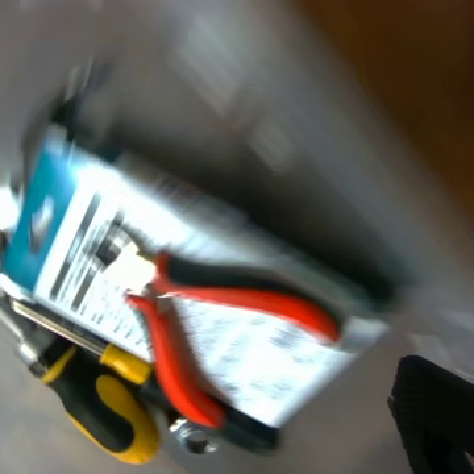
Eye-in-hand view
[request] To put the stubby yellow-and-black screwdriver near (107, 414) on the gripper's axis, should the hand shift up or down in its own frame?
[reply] down
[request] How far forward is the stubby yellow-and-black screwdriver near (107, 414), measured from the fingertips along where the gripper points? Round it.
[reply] 0.08 m
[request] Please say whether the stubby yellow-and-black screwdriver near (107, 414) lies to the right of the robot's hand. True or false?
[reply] false
